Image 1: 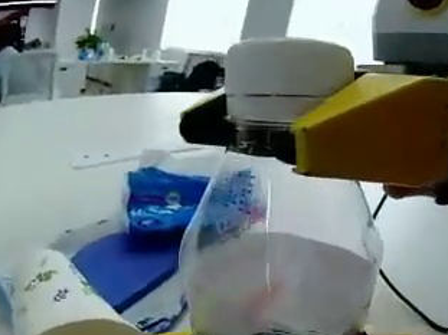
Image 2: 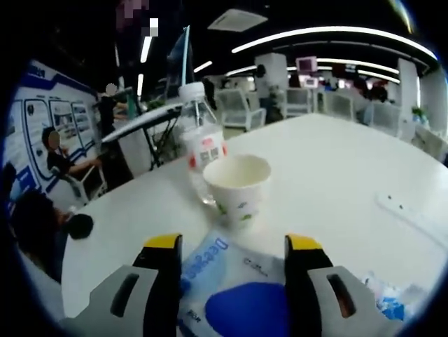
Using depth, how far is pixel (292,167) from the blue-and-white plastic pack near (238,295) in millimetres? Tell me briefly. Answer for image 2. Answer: Roughly 257 mm.
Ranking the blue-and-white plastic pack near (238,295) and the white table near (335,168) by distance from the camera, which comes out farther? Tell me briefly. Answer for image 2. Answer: Farther: the white table
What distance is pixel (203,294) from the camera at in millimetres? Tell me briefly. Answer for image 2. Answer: Depth: 107 mm.
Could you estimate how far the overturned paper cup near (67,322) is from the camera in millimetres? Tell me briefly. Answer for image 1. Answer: 110 mm, roughly.
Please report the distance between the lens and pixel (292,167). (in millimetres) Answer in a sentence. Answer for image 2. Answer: It's roughly 293 mm from the lens.
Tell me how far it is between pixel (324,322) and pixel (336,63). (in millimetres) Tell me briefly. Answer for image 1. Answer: About 64 mm, straight-line.
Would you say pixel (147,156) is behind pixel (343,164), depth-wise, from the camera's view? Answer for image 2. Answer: Yes
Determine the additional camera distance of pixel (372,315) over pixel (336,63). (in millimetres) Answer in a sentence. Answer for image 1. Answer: Pixel (372,315) sits 157 mm further back.
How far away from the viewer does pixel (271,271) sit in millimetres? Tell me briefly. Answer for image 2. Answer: About 118 mm.
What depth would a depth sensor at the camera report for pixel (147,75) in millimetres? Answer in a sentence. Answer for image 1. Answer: Its depth is about 3375 mm.
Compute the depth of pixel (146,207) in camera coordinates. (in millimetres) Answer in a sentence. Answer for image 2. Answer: Its depth is about 245 mm.
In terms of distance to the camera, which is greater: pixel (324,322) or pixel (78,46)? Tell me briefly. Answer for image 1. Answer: Farther: pixel (78,46)
